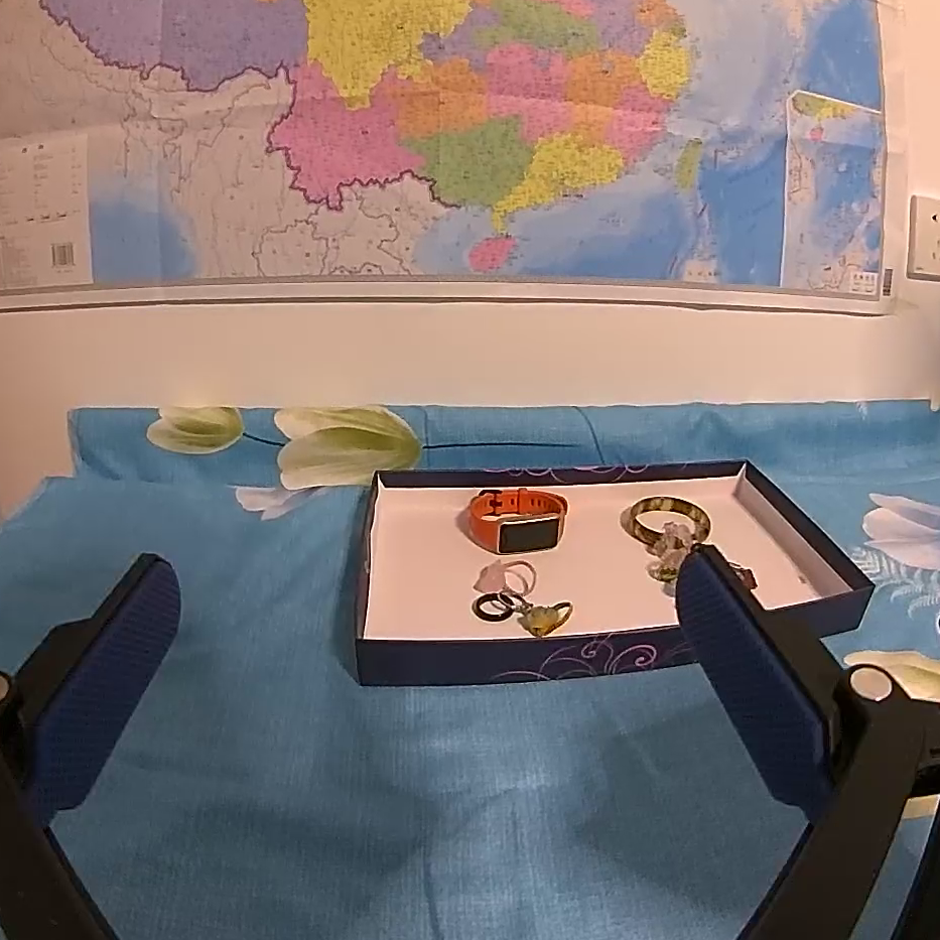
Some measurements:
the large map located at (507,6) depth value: 0.439 m.
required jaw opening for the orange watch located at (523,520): 0.063 m.
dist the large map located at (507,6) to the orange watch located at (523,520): 0.399 m.
